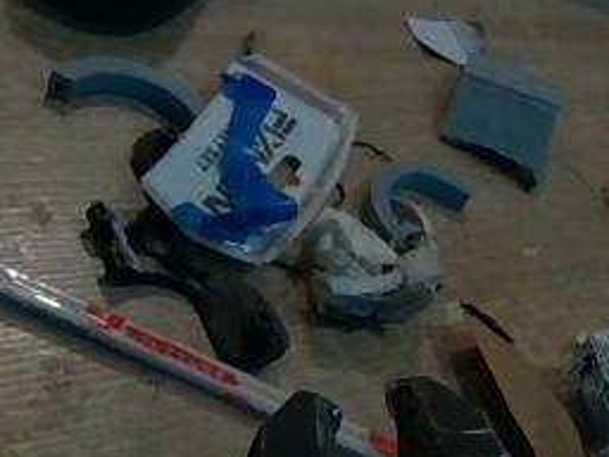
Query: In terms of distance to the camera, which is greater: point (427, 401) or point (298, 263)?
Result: point (298, 263)
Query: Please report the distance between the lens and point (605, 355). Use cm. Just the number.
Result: 32.1
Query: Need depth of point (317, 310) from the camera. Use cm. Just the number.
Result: 30.6
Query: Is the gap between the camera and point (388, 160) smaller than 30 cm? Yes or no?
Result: No
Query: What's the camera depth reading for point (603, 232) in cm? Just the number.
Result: 41.8
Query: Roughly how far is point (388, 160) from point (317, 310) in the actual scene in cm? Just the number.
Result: 10.1
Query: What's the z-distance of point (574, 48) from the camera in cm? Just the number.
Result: 56.2
